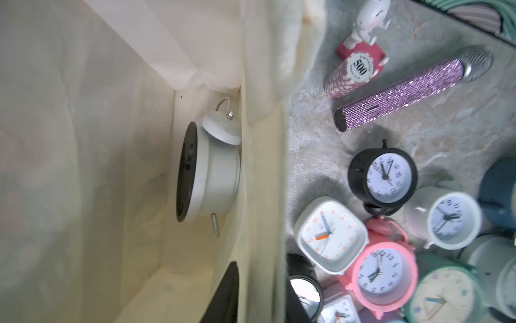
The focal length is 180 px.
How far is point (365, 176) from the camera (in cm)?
27.0
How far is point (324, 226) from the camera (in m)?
0.278
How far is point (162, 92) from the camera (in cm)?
24.8
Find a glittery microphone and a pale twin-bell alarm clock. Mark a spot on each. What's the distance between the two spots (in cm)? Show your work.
Glittery microphone: at (465, 69), depth: about 26.4 cm
Pale twin-bell alarm clock: at (443, 213), depth: about 28.6 cm
Offset across the image: about 20.3 cm
Depth offset = 28.6 - 26.4 = 2.2 cm
Straight-line distance = sqrt(offset across the image^2 + depth offset^2) = sqrt(20.3^2 + 2.2^2) = 20.4 cm
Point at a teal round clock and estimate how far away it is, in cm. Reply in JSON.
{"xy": [447, 299], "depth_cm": 29.5}
